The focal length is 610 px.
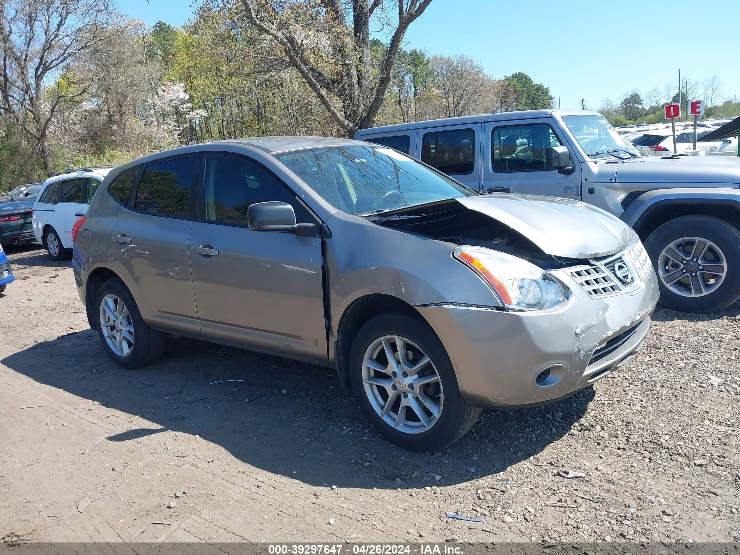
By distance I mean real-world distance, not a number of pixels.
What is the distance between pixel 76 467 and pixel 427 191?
3088 mm

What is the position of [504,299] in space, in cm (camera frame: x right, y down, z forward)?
(71, 11, 318)

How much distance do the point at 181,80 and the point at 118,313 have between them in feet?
135

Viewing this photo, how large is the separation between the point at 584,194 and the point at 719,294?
5.52 ft

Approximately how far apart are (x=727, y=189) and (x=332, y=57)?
12.1 metres

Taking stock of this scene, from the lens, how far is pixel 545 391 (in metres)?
3.25

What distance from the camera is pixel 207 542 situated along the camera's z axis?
2.98 meters

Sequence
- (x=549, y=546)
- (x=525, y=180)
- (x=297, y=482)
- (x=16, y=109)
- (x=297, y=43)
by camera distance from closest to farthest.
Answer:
(x=549, y=546) < (x=297, y=482) < (x=525, y=180) < (x=297, y=43) < (x=16, y=109)

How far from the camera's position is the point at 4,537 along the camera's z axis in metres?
3.19

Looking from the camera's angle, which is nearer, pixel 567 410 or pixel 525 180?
pixel 567 410

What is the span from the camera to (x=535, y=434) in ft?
12.3

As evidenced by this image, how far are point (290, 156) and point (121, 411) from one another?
2.36 meters

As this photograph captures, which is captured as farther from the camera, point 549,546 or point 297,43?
point 297,43

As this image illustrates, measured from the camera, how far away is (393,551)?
280 centimetres

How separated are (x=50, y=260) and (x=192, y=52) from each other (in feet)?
83.1

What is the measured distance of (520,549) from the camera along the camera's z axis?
107 inches

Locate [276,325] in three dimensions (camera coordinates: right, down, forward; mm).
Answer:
(-643, 330, 4184)

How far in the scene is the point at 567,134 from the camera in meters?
6.73

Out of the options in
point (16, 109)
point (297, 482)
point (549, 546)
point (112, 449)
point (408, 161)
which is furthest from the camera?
point (16, 109)

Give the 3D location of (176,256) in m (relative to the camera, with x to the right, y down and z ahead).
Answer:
(-1.52, -0.16, 4.75)

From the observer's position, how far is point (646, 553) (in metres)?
2.63

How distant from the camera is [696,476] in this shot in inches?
125

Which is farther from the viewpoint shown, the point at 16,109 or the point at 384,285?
the point at 16,109
